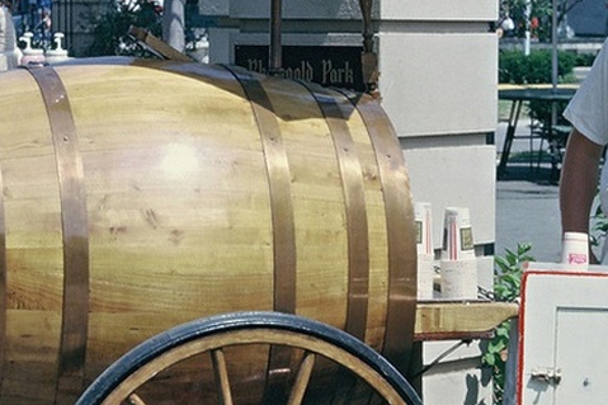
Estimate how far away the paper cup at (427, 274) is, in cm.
584.4
